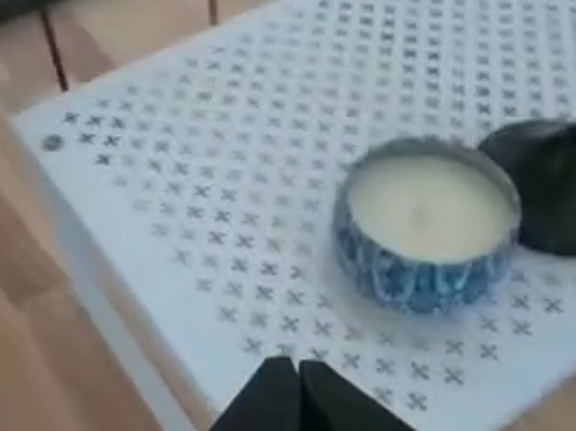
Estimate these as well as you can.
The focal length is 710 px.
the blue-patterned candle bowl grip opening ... 5.8 cm
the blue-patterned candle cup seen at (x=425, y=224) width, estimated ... 5.8 cm
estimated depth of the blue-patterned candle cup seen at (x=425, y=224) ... 22.9 cm
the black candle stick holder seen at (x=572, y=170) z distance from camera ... 25.7 cm
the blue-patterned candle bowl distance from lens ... 22.4 cm
